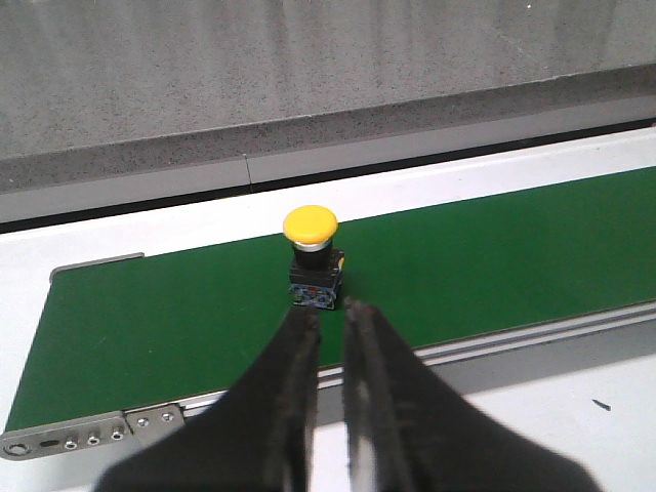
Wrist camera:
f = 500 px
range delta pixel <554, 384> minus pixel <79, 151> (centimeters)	-14.6
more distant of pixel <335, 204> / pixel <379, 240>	pixel <335, 204>
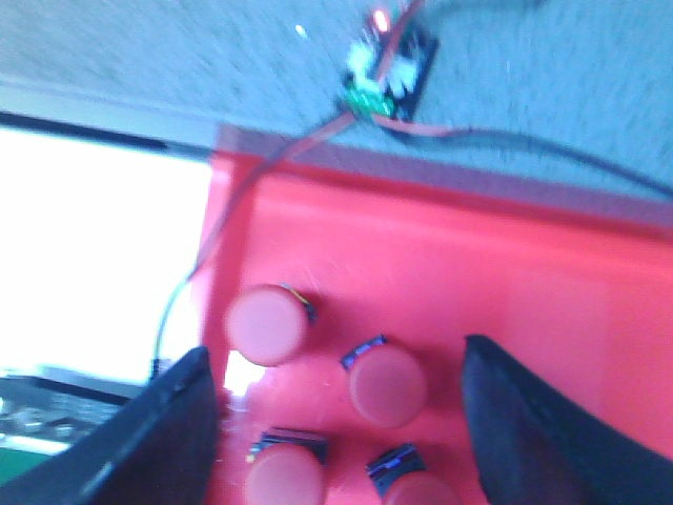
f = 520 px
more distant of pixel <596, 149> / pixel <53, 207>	pixel <53, 207>
